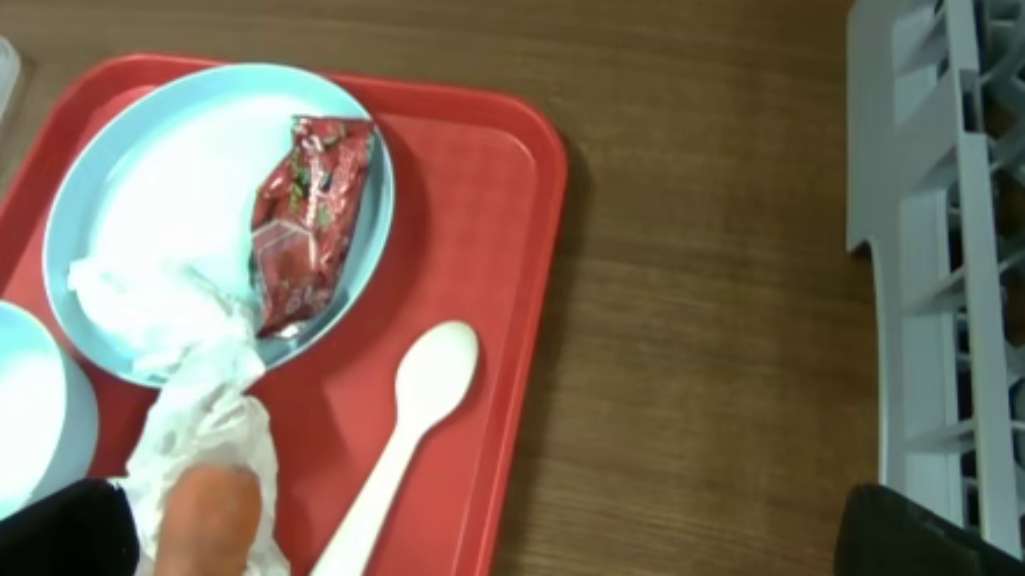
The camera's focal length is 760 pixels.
### Would a gripper nudging the red wrapper straight to the image's vertical midline push it left or right? Answer in JSON.
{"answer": "right"}

### Sorting detections by x ascending, would the light blue plate @ (154, 198) come after or before an object sitting exactly at the image centre? Answer in JSON.
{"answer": "before"}

